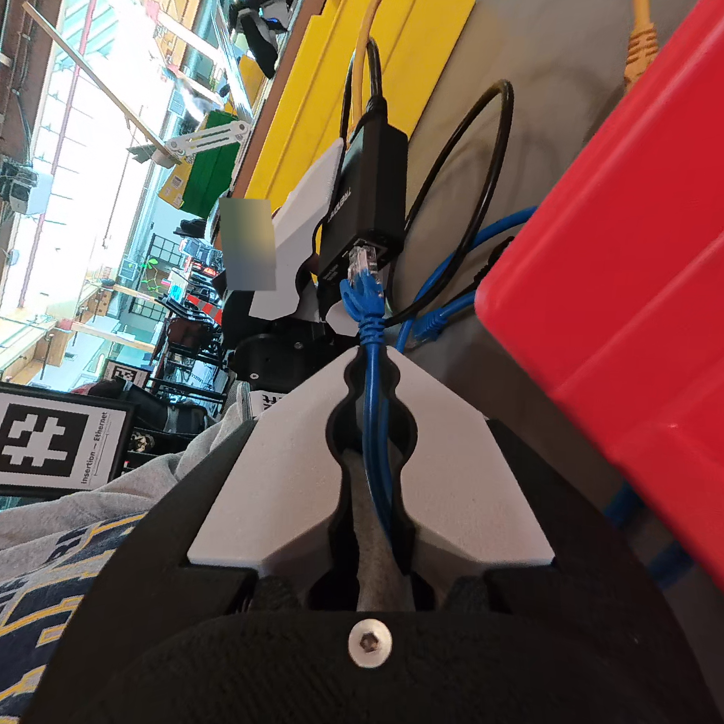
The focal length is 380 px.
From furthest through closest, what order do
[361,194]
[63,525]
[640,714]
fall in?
[63,525] > [361,194] > [640,714]

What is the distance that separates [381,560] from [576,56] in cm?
30.3

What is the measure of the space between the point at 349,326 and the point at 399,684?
0.670 ft

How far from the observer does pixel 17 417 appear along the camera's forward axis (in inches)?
34.83

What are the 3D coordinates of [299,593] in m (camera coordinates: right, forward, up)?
(-0.012, 0.071, -0.045)

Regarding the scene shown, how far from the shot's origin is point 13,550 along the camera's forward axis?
0.294m

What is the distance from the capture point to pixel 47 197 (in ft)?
16.764

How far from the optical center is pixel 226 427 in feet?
1.286

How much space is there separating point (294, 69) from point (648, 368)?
1.838 ft

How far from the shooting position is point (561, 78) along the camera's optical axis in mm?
217

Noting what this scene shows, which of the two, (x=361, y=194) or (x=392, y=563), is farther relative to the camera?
(x=392, y=563)

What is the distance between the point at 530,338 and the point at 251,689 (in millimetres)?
62

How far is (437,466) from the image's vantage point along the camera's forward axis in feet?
0.265

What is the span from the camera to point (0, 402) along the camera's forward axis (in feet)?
2.881

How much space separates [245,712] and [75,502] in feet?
1.339

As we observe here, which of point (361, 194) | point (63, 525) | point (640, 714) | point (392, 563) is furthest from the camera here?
point (63, 525)

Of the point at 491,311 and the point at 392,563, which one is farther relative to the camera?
the point at 392,563

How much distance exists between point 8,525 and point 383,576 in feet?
1.143

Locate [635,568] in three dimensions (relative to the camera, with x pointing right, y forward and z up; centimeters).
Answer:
(4.6, 5.9, -3.4)

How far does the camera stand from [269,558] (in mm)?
63

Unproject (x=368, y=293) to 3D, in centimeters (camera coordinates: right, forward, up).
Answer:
(0.3, 14.9, 2.6)

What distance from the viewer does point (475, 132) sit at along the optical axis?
0.909 ft

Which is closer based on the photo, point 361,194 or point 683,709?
point 683,709
